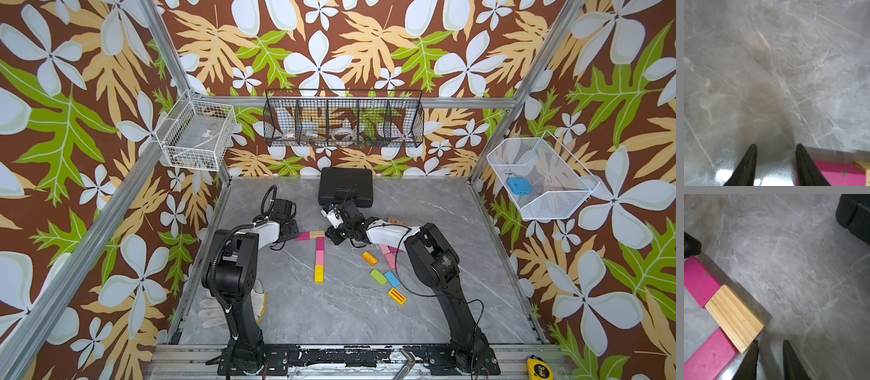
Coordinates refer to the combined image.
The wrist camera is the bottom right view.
how far is the wood block near [734, 317] off the gripper centerline, left or right (m)? Count right as positive.
-0.034
how far do I still have to push forward to be even with the wood block near [734, 317]
Answer in m.
0.014
vertical offset, wrist-cam image, gripper line to the wood block near [734, 317]
Answer in m. Use signs: + is up.
0.018
